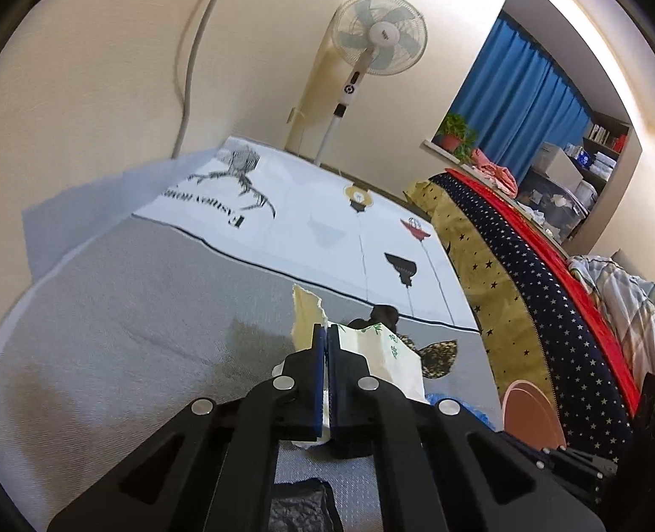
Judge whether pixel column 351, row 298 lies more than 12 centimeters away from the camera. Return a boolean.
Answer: True
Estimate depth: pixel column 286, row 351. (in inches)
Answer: 7.9 inches.
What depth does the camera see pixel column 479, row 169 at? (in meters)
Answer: 1.540 meters.
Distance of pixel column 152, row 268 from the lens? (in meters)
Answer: 0.196 meters.
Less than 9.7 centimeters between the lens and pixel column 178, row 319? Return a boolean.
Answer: False
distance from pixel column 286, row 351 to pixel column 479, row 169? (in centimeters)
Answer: 189.9 centimeters.
